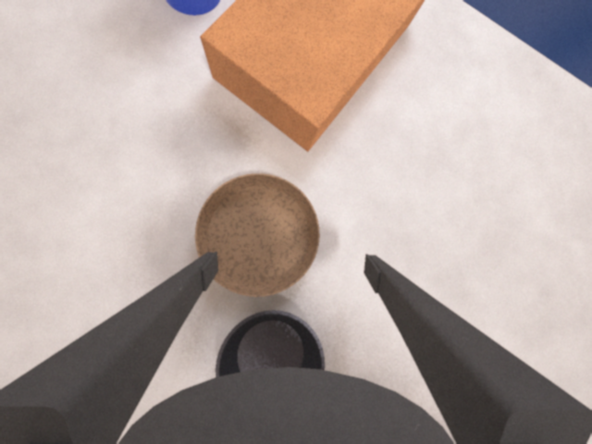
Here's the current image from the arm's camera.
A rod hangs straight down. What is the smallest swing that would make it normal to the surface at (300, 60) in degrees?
0
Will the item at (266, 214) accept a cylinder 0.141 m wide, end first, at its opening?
No
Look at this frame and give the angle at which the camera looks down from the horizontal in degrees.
80
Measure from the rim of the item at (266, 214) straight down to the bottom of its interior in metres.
0.021
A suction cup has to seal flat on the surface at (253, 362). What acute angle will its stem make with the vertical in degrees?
0
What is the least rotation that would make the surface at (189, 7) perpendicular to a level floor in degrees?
1
